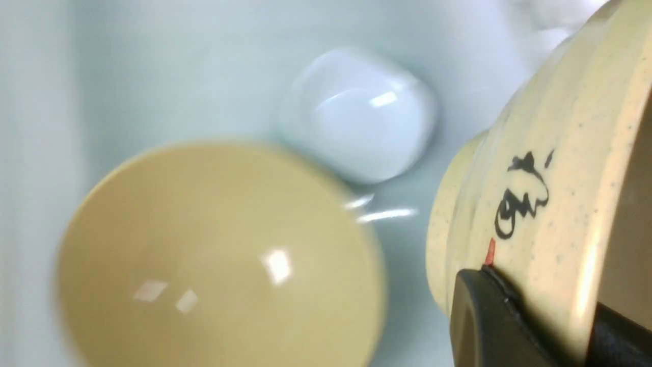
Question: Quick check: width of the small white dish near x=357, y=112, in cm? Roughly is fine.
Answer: 15 centimeters

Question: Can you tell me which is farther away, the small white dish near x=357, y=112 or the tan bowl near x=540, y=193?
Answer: the small white dish

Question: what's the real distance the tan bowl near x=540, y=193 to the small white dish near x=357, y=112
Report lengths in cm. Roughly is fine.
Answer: 37 centimeters

